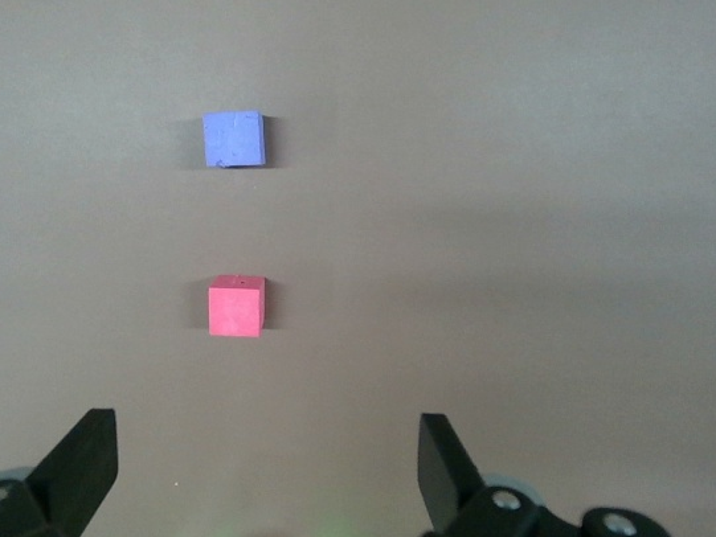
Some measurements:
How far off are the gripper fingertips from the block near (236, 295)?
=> The fingertips are 44.2 centimetres from the block near (236, 295).
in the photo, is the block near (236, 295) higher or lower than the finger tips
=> The block near (236, 295) is higher in the photo.
